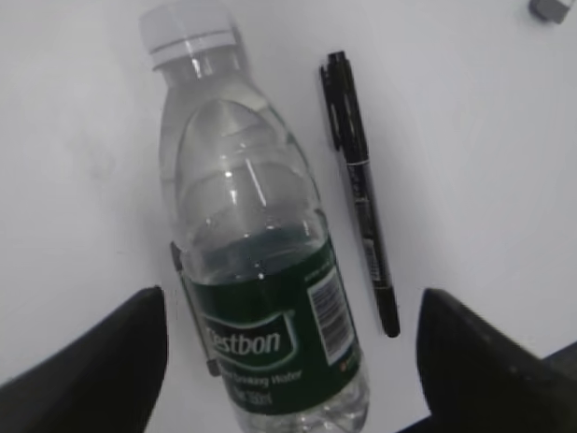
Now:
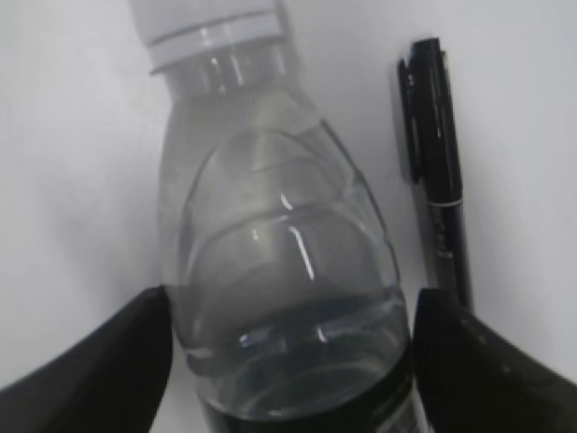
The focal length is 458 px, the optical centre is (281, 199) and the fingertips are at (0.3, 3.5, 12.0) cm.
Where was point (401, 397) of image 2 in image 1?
[324, 273]
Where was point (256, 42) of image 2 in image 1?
[220, 48]
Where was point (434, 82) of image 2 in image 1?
[343, 79]
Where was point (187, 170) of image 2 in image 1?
[177, 125]
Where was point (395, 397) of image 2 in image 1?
[320, 272]
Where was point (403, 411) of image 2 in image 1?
[326, 282]
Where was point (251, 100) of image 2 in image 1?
[218, 83]
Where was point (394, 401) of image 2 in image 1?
[319, 274]
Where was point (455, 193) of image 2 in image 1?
[363, 155]
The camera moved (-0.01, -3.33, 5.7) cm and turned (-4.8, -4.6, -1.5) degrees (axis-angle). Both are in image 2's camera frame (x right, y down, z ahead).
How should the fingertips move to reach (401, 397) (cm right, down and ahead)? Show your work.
In image 1: (324, 273)
Lens distortion: small
With the camera's turn undone = (324, 273) rotated by (4.8, 4.6, 1.5) degrees = (359, 236)
Disparity in y = 236 - 397 = -161 px
Pixels from centre = 236 - 199 = 37 px
Depth = (focal length * move down - pixels from centre * move ahead) / disparity = (458 * (-3.33) - 37 * 5.7) / (-161) = (-1525.14 - 210.9) / (-161) = -1736.04 / (-161) = 10.8 cm
Right of the camera = (x - centre x) * depth / focal length = (401 - 281) * 10.8 / 458 = 2.8 cm
Down from the camera = (y - centre y) * depth / focal length = (397 - 199) * 10.8 / 458 = 4.7 cm
Offset = (right, down, depth) - fingertips = (2.8, 4.7, 10.8) - (0.3, 3.5, 12.0) = (2.5, 1.2, -1.2) cm
Between the fingers? maybe
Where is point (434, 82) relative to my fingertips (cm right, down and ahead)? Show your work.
In image 1: (343, 79)
Lens distortion: small
With the camera's turn undone = (343, 79) rotated by (4.8, 4.6, 1.5) degrees = (387, 37)
Disparity in x = 387 - 434 = -47 px
Pixels from centre = 387 - 281 = 106 px
Depth = (focal length * move right - pixels from centre * move ahead) / disparity = (458 * (-0.01) - 106 * 5.7) / (-47) = (-4.58 - 604.2) / (-47) = -608.78 / (-47) = 13.0 cm
Right of the camera = (x - centre x) * depth / focal length = (434 - 281) * 13.0 / 458 = 4.3 cm
Down from the camera = (y - centre y) * depth / focal length = (82 - 199) * 13.0 / 458 = -3.3 cm
Offset = (right, down, depth) - fingertips = (4.3, -3.3, 13.0) - (0.3, 3.5, 12.0) = (4.0, -6.8, 1.0) cm
Between the fingers? no
